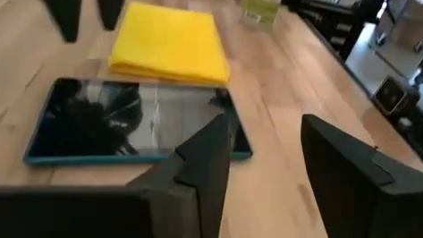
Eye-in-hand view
Input: how much distance between gripper fingers and the cloth at pixel (173, 41)
A rough figure will do.
Output: 35 cm
Input: How far away is the tablet at pixel (123, 126) from the hand's fingertips? A rough figure will do.
Output: 21 cm
